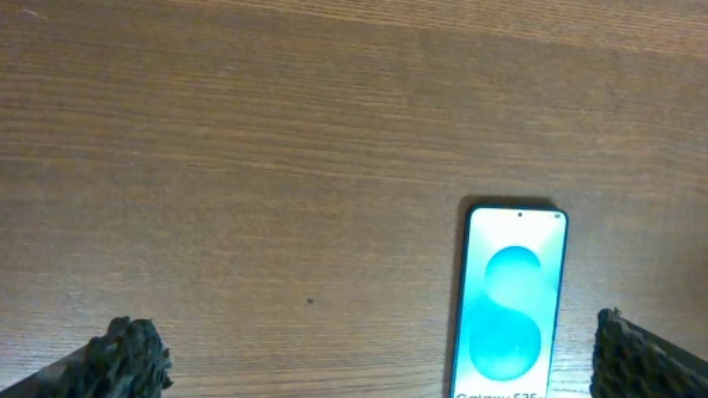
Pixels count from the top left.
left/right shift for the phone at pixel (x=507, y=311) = 9cm to the right
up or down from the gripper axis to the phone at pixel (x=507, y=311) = down
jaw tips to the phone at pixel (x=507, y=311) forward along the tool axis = 18cm
